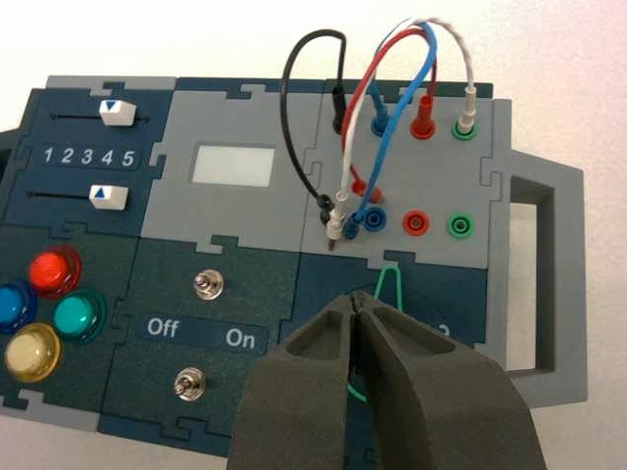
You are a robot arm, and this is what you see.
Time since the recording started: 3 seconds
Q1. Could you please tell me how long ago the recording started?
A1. The recording started 3 seconds ago.

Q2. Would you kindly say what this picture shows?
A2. It shows a robot gripper over a task board fitted with switches, buttons, sliders and plugged-in cables.

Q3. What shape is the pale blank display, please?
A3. Rectangular

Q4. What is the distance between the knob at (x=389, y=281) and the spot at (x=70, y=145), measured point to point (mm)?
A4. Close to 227 mm.

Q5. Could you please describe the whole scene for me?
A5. A board made of grey and dark blue-green interlocking panels lies on a pale surface, with sliders, coloured buttons, toggle switches, a small blank display and several coloured cables plugged into it. A grey handle sticks out on the right side. Dark gripper fingers reach in from the bottom of the picture.

